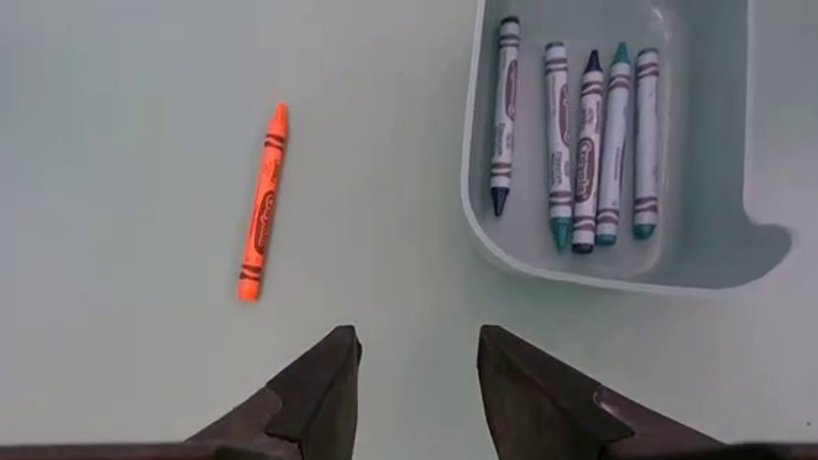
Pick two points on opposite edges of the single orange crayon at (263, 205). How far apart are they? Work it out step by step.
Actual span ≈ 8.9 cm
Edge pixels: (246, 299), (282, 102)
Apparent span = √((282 − 246)² + (299 − 102)²) = 200 px
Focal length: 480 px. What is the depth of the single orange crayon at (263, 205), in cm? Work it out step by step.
Depth = focal length × actual span / apparent span = 480 × 8.9 / 200 = 21.4 cm
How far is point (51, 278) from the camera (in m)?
0.20
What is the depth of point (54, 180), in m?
0.21
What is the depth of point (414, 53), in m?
0.22
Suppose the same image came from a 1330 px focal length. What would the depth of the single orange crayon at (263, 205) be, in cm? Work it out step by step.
Depth = focal length × actual span / apparent span = 1330 × 8.9 / 200 = 59.2 cm
